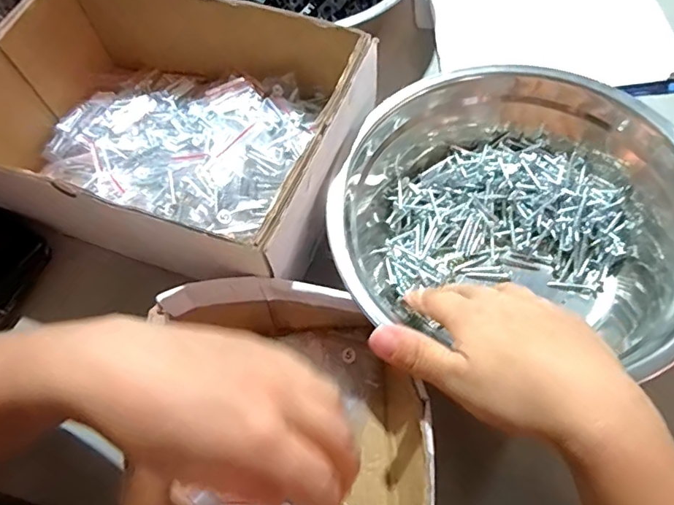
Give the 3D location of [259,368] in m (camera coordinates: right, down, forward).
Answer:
(-0.037, 0.056, 0.243)

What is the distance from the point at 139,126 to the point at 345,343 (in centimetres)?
26.1

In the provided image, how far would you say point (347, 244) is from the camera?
345mm

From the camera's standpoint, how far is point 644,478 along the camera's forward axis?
210mm

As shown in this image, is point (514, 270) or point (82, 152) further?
point (82, 152)

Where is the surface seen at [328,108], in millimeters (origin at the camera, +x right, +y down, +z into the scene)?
(-5, -96, 343)

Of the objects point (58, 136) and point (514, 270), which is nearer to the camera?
point (514, 270)

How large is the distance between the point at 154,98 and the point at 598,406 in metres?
0.422

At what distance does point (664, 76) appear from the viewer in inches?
17.89

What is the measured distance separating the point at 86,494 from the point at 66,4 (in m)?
0.394

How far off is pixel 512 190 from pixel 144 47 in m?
0.374

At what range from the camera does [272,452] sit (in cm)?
21.8

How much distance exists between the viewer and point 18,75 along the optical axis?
0.425 m

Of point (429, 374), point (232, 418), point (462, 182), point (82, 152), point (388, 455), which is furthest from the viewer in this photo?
point (82, 152)

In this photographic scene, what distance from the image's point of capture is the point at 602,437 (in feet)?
0.719

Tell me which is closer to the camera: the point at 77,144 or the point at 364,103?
the point at 364,103

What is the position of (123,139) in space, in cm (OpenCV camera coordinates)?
(-18.4, -9.7, 44.0)

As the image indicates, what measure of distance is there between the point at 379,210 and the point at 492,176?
9.3 centimetres

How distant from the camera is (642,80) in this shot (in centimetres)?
45.7

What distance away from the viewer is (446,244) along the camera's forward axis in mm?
395

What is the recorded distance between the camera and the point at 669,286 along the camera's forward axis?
1.087ft

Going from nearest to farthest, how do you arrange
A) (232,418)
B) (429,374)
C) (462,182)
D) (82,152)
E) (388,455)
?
1. (232,418)
2. (429,374)
3. (388,455)
4. (462,182)
5. (82,152)

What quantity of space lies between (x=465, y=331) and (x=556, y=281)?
147mm
